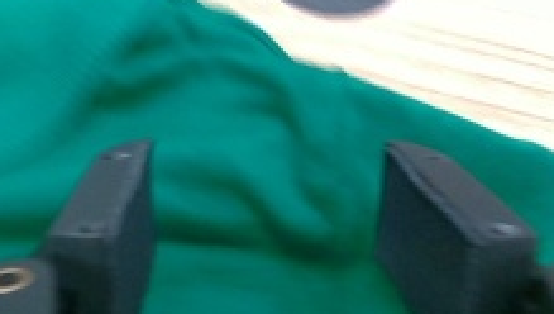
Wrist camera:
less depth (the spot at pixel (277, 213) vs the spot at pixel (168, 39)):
spot at pixel (277, 213)
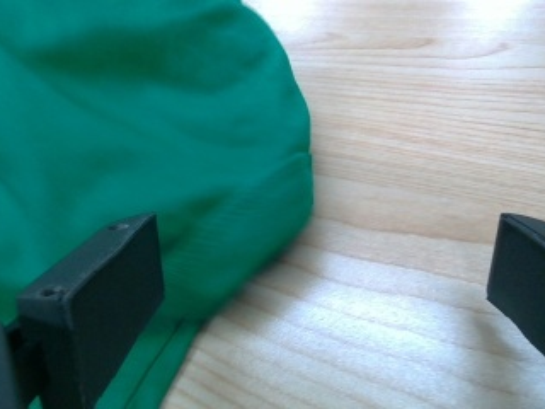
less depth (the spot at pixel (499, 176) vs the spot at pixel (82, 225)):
spot at pixel (82, 225)
